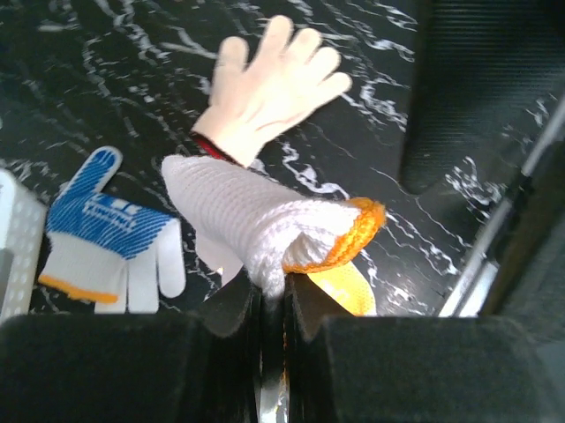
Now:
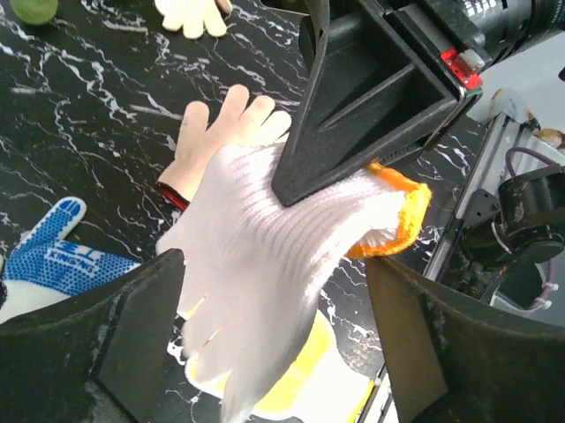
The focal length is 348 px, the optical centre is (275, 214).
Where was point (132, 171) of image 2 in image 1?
[166, 118]
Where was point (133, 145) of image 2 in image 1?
[167, 89]
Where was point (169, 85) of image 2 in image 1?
[203, 18]
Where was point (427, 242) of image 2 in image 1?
[485, 202]
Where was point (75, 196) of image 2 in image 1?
[110, 145]
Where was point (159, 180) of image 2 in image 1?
[194, 128]
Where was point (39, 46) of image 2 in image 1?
out of view
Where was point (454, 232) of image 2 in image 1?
[518, 190]
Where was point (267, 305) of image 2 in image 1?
hidden
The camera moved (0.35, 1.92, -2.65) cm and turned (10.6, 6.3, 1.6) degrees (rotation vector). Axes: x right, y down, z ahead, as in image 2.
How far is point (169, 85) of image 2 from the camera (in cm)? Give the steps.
In image 1: (203, 18)
Lens distortion: small
Corrected for the turn = (203, 18) rotated by (-10.6, -6.3, -1.6) degrees = (165, 94)
Parallax in y = 94 - 85 = 9 px, too small to triangulate
Estimated depth ~ 48.4 cm
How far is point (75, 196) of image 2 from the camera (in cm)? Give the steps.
In image 1: (110, 145)
Lens distortion: small
Corrected for the turn = (110, 145) rotated by (-10.6, -6.3, -1.6) degrees = (63, 213)
Parallax in y = 213 - 196 = 17 px
Pixels from centre = 213 - 214 = -1 px
Depth = (focal length * move down - pixels from centre * move ahead) / parallax = (348 * 1.92 - (-1) * (-2.65)) / 17 = (668.16 - 2.65) / 17 = 665.51 / 17 = 39.1 cm
